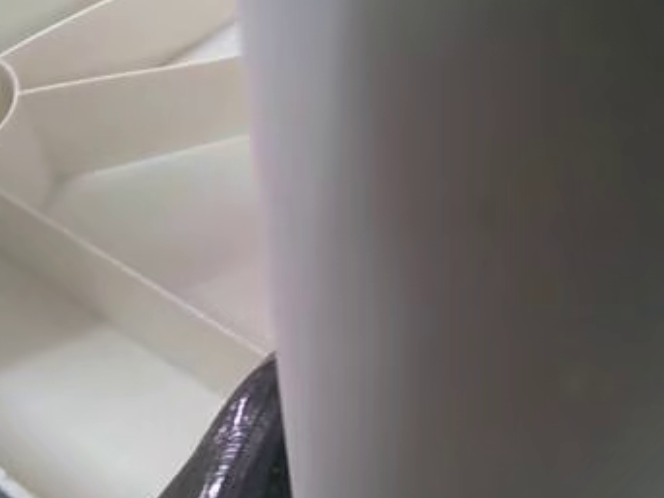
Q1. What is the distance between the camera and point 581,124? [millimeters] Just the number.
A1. 43

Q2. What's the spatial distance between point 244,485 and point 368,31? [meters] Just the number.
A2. 0.037

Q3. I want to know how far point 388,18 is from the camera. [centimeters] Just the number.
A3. 4.7

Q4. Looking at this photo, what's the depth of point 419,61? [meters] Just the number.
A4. 0.046

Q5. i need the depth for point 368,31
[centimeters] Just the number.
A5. 4.8

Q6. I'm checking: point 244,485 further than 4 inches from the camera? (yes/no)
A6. No

